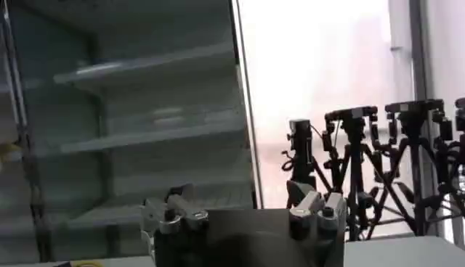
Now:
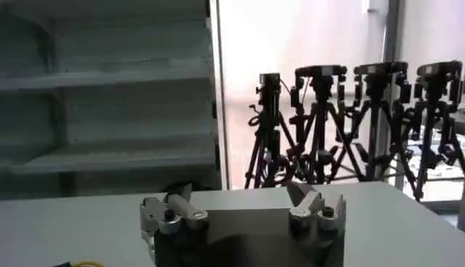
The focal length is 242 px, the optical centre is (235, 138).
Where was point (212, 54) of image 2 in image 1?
[245, 110]
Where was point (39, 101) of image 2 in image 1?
[91, 159]
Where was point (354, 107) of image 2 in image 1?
[390, 145]
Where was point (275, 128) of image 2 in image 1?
[310, 174]
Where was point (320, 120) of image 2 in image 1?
[355, 162]
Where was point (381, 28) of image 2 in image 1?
[408, 64]
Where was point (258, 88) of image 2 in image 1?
[289, 135]
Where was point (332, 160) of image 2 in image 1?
[373, 202]
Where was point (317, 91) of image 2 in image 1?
[349, 132]
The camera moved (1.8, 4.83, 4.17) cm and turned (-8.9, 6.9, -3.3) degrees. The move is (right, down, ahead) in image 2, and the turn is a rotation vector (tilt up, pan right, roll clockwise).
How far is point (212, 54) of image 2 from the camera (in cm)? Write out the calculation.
In image 1: (245, 110)
Lens distortion: small
With the camera's turn undone = (245, 110) rotated by (8.9, -6.9, 3.3) degrees = (218, 71)
Shift in y = 71 - 54 = 17 px
Pixels from centre = 71 - 138 = -67 px
Depth = (focal length * move down - pixels from centre * move ahead) / shift = (242 * 4.83 - (-67) * 4.17) / 17 = (1168.86 - (-279.39)) / 17 = 1448.25 / 17 = 85.2 cm
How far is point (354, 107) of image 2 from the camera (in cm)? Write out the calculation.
In image 1: (390, 145)
Lens distortion: small
With the camera's turn undone = (390, 145) rotated by (8.9, -6.9, 3.3) degrees = (353, 116)
Shift in y = 116 - 107 = 9 px, too small to triangulate
Estimated depth: about 130.5 cm
